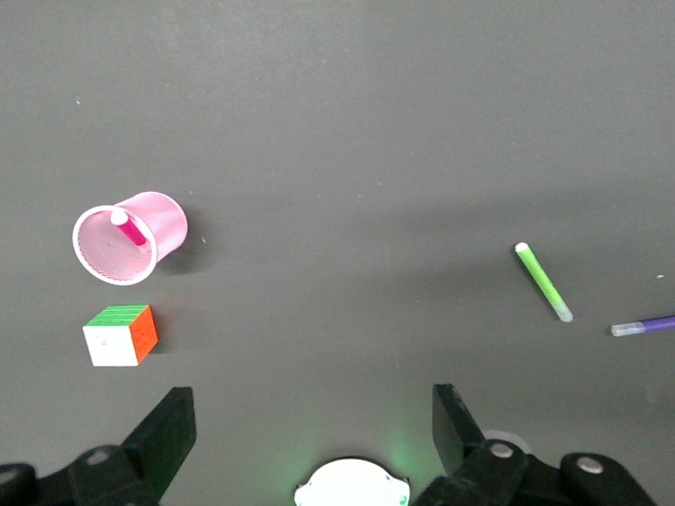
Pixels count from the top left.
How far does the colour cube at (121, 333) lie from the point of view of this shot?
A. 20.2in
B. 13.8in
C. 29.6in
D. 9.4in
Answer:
A.
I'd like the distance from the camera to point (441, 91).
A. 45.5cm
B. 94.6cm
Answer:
A.
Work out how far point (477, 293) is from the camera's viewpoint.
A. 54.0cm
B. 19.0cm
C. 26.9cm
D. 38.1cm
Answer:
A.
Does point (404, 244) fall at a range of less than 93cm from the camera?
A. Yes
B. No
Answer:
A.
